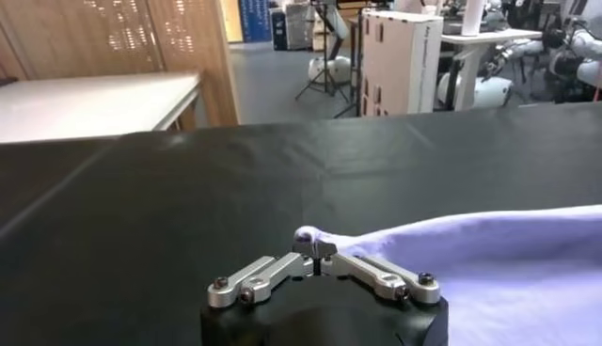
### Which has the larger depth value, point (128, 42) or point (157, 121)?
point (128, 42)

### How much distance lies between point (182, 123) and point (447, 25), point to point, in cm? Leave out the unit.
121.3

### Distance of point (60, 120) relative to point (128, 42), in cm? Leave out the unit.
67.1

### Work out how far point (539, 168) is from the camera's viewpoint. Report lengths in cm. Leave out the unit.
38.3

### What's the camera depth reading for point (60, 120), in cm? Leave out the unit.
66.7

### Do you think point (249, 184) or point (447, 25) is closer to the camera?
point (249, 184)

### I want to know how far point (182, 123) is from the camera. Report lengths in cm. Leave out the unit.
111.7

